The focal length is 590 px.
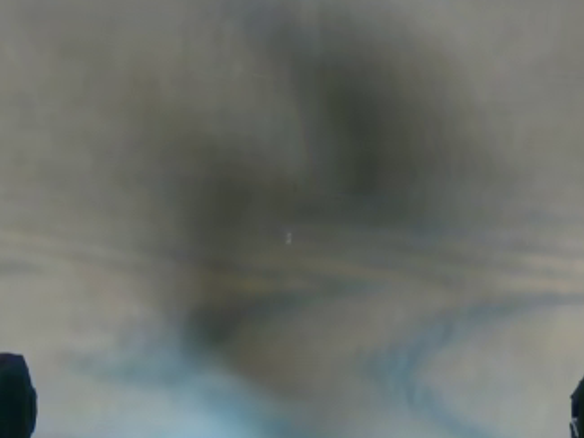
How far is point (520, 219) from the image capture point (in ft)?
0.831

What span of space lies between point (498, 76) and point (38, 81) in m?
0.218

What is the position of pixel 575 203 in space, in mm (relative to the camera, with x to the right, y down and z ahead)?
(125, -7, 254)

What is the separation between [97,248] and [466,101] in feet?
0.585

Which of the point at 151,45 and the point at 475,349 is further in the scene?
the point at 151,45

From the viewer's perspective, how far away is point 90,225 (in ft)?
0.847

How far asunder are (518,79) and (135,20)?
18.6 centimetres

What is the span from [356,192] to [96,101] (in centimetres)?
12.9

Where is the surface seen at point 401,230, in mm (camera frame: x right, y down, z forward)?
(48, 5, 254)

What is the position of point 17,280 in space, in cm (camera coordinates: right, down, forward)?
(-11.8, 2.6, 25.4)

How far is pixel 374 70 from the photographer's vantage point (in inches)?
10.67

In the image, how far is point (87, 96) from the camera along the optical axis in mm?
272

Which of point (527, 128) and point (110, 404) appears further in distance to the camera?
point (527, 128)

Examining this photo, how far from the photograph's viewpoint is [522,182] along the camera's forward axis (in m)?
0.257

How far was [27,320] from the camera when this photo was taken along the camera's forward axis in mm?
250

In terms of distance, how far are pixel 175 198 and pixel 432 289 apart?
0.118 metres

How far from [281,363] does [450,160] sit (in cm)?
11.5

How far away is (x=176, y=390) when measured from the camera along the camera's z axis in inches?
9.53

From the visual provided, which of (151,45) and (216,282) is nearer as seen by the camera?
(216,282)

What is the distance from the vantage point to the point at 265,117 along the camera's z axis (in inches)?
10.51

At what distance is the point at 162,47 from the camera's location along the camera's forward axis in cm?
27.7
